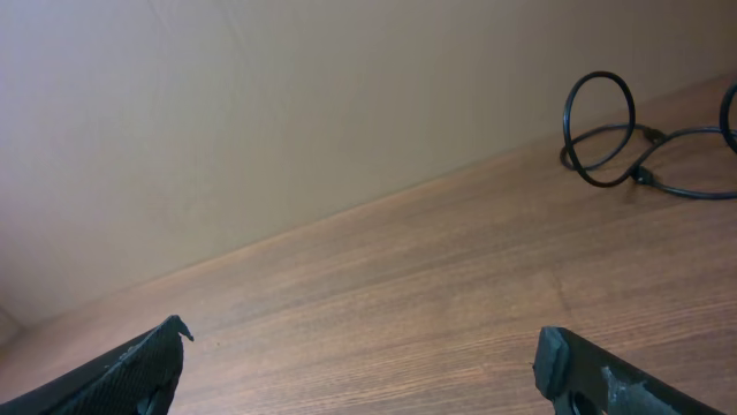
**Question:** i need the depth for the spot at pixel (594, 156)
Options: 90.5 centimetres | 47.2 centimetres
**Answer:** 47.2 centimetres

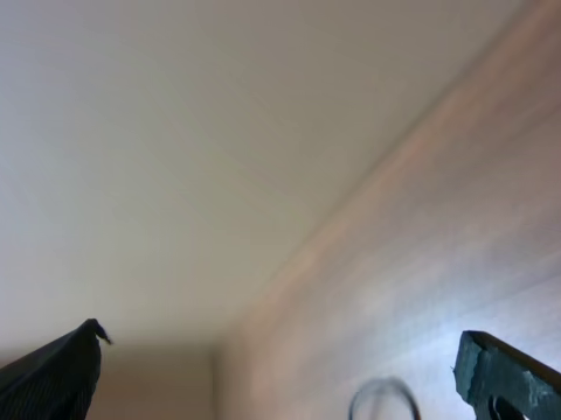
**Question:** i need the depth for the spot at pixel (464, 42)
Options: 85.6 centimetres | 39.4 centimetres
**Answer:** 39.4 centimetres

